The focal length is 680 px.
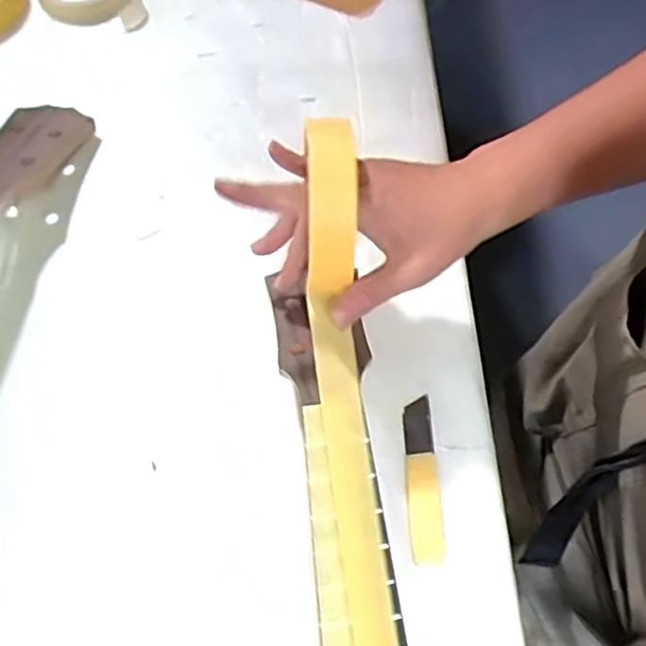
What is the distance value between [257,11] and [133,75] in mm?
120

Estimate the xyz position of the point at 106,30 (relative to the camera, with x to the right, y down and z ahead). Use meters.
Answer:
(-0.189, -0.254, 0.591)

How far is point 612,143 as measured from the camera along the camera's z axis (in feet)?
1.221

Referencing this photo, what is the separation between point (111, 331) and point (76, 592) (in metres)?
0.183

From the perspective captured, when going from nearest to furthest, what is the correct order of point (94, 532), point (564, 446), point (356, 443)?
point (356, 443) → point (94, 532) → point (564, 446)

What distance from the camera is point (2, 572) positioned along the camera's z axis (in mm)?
446

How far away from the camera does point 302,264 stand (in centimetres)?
41.1

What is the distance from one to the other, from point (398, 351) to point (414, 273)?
89mm

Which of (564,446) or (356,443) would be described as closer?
(356,443)

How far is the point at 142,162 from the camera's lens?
523mm

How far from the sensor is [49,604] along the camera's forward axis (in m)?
0.460

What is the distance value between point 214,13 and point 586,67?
5.039 ft

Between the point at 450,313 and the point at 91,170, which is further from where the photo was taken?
the point at 91,170

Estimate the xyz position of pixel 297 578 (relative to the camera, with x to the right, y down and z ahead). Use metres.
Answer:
(-0.020, 0.195, 0.518)

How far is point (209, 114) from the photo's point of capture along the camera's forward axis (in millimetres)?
546

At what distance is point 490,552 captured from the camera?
40.8 cm

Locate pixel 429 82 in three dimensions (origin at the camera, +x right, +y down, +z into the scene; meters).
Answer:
(0.090, -0.204, 0.576)

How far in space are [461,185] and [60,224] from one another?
30.6cm

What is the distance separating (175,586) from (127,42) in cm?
44.8

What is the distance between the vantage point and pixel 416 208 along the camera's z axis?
1.202 ft

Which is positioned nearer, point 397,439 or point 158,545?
point 397,439

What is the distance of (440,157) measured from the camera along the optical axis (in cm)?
56.4

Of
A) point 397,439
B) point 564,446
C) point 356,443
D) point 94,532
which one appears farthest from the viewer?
point 564,446
